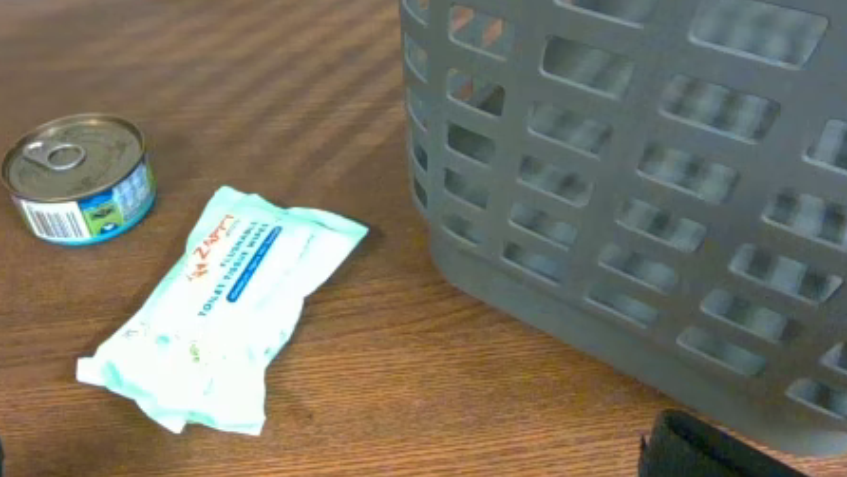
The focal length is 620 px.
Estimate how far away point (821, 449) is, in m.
0.229
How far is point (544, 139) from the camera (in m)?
0.204
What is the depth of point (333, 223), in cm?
30.7
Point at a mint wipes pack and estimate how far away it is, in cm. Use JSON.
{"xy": [230, 303], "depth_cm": 26.2}
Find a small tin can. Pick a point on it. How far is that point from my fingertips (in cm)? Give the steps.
Where the fingertips would meet: pixel (335, 449), depth ≈ 9.5 cm
Small tin can: pixel (78, 177), depth ≈ 31.8 cm
Ahead = object depth - fingertip depth = 31.8 - 9.5 = 22.3 cm
Right of the fingertips ≈ -13.5 cm
Down from the fingertips ≈ -6.1 cm
Total distance = sqrt(ahead^2 + right^2 + down^2) = sqrt(22.3^2 + (-13.5)^2 + (-6.1)^2) = 26.8 cm
